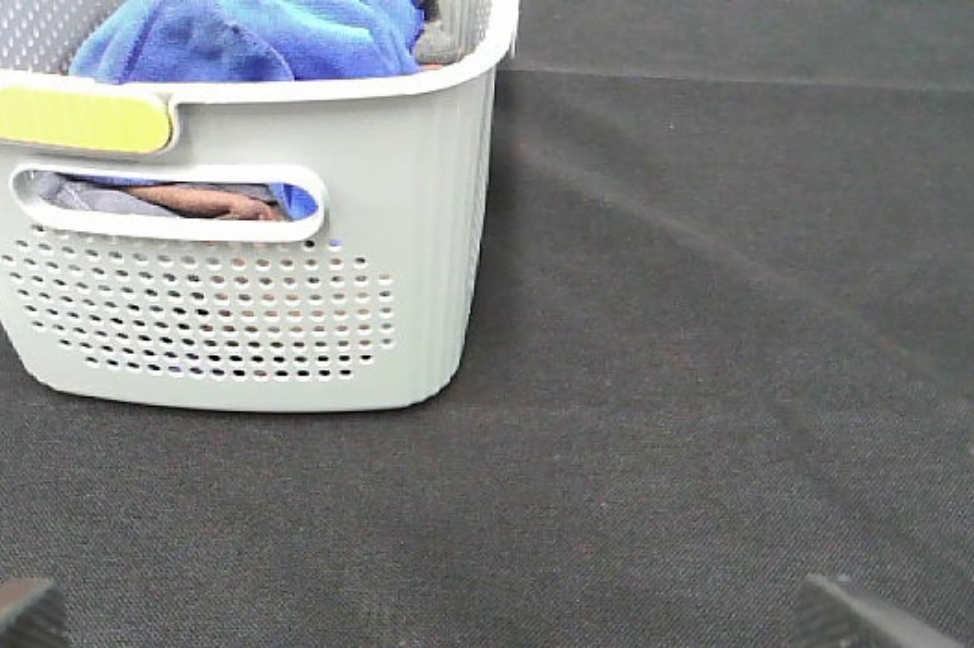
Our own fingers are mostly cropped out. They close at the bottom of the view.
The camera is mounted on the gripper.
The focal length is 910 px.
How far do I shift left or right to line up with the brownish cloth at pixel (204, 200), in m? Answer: Close to 0.115 m to the left.
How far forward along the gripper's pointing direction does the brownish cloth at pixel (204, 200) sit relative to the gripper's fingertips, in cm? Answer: 39.2 cm along the approach axis.
